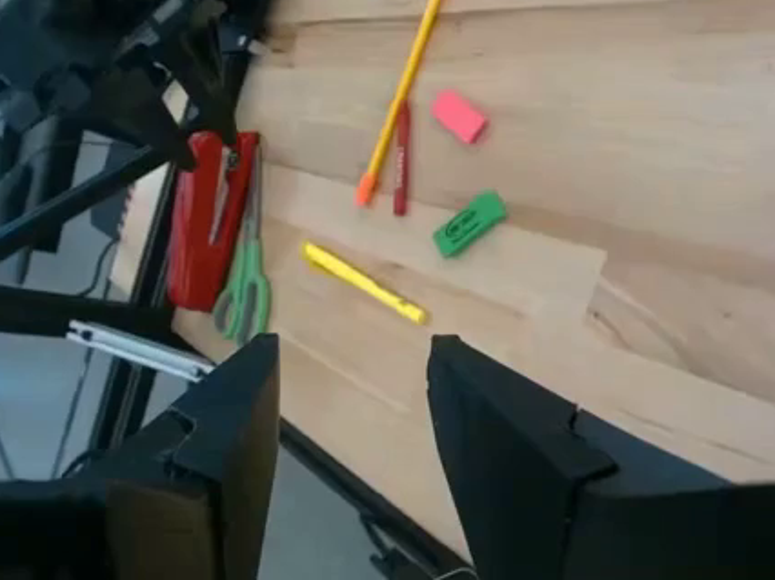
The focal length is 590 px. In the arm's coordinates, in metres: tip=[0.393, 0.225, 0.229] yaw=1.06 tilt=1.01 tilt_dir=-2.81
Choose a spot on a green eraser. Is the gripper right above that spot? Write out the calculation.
Green eraser: at (484, 213)
Going straight down, the gripper lands at: (742, 382)
Gap right in the picture ≈ -0.118 m
Gap up in the picture ≈ 0.107 m
Picture right, in the arm's axes = (cos(yaw), sin(yaw)) = (cos(1.06), sin(1.06)) = (0.489, 0.872)
Picture up, in the arm's axes = (-sin(yaw), cos(yaw)) = (-0.872, 0.489)
Move = gap right * picture right + gap up * picture up = -0.118 * (0.489, 0.872) + 0.107 * (-0.872, 0.489) = (-0.151, -0.051) m
New position = tip + move = (0.393, 0.225) + (-0.151, -0.051) = (0.242, 0.174) m
Length of the move = sqrt((-0.151)^2 + (-0.051)^2) = 0.159 m
Lined up (within 0.02 m)? 0.159 >= 0.02, so no
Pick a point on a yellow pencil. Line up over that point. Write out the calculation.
Yellow pencil: at (368, 186)
Going straight down, the gripper lands at: (742, 382)
Gap right in the picture ≈ -0.214 m
Gap up in the picture ≈ 0.151 m
Picture right, in the arm's axes = (cos(yaw), sin(yaw)) = (cos(1.06), sin(1.06)) = (0.489, 0.872)
Picture up, in the arm's axes = (-sin(yaw), cos(yaw)) = (-0.872, 0.489)
Move = gap right * picture right + gap up * picture up = -0.214 * (0.489, 0.872) + 0.151 * (-0.872, 0.489) = (-0.236, -0.113) m
New position = tip + move = (0.393, 0.225) + (-0.236, -0.113) = (0.157, 0.112) m
Length of the move = sqrt((-0.236)^2 + (-0.113)^2) = 0.262 m
Already lined up (within 0.02 m)? 0.262 >= 0.02, so no
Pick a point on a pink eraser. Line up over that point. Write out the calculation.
Pink eraser: at (452, 110)
Going straight down, the gripper lands at: (742, 382)
Gap right in the picture ≈ -0.139 m
Gap up in the picture ≈ 0.186 m
Picture right, in the arm's axes = (cos(yaw), sin(yaw)) = (cos(1.06), sin(1.06)) = (0.489, 0.872)
Picture up, in the arm's axes = (-sin(yaw), cos(yaw)) = (-0.872, 0.489)
Move = gap right * picture right + gap up * picture up = -0.139 * (0.489, 0.872) + 0.186 * (-0.872, 0.489) = (-0.230, -0.030) m
New position = tip + move = (0.393, 0.225) + (-0.230, -0.030) = (0.163, 0.195) m
Length of the move = sqrt((-0.230)^2 + (-0.030)^2) = 0.232 m
Already lined up (within 0.02 m)? 0.232 >= 0.02, so no
